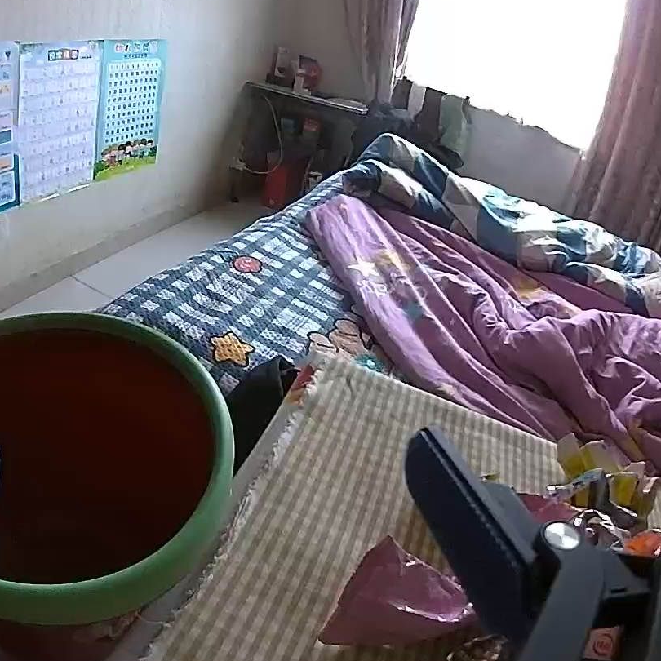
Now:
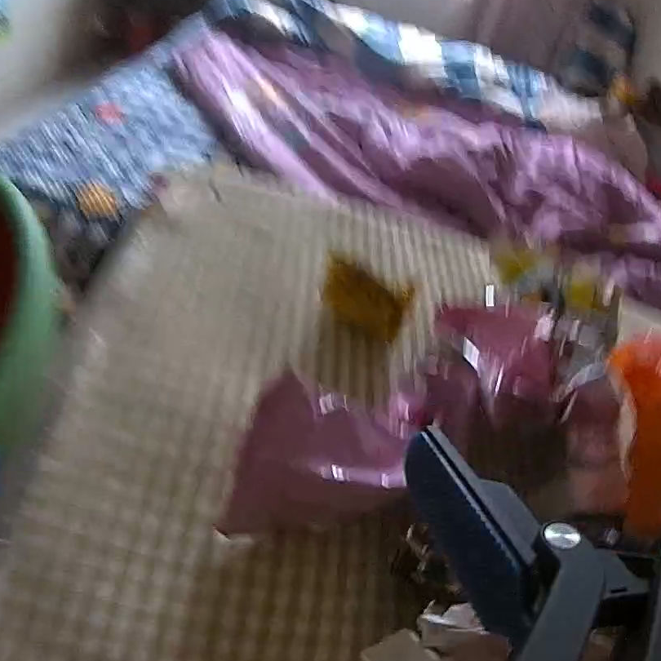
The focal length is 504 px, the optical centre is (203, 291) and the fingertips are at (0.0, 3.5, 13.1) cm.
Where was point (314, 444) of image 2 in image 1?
[396, 589]
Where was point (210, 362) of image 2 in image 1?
[331, 523]
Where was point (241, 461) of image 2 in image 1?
[343, 595]
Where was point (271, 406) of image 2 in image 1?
[370, 559]
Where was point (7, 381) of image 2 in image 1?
[204, 524]
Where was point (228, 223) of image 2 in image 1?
[356, 412]
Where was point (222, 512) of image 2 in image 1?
[323, 628]
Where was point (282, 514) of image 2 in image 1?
[365, 634]
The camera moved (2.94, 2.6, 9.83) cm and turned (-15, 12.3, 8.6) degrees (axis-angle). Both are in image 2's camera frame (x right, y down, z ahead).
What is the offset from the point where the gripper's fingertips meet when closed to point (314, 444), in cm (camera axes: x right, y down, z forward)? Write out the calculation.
Same point in image 1: (396, 589)
Lens distortion: too large to triangulate
Depth ≈ 19.2 cm
Right of the camera ≈ 4.5 cm
Down from the camera ≈ 6.2 cm
From the fingertips = (right, down, depth) − fingertips = (4.5, 6.2, 19.2) − (0.0, 3.5, 13.1) = (4.5, 2.7, 6.1) cm
Would closing now pinch that exact spot? no
